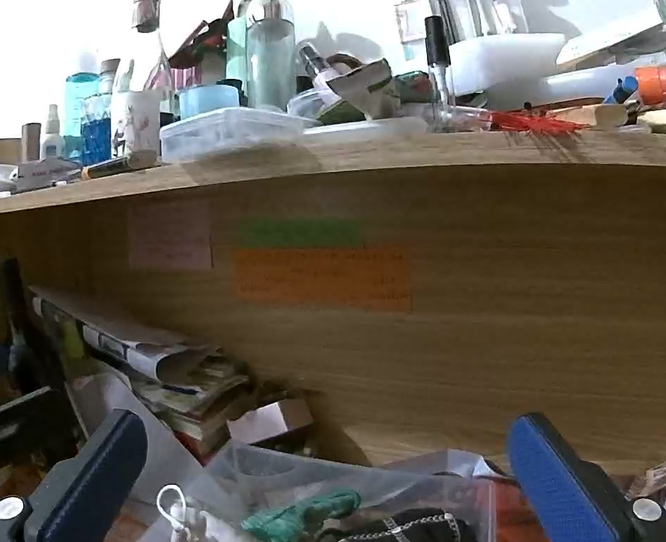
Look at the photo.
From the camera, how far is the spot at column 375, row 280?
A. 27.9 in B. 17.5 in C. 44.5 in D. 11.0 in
B. 17.5 in

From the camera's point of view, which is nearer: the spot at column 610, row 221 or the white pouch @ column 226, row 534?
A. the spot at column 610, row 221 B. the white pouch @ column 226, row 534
B. the white pouch @ column 226, row 534

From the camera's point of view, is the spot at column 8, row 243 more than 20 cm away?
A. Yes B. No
A. Yes

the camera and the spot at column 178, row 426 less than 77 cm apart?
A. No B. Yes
B. Yes

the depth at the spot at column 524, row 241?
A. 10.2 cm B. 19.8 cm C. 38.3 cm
C. 38.3 cm

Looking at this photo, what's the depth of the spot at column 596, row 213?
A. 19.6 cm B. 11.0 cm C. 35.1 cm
C. 35.1 cm

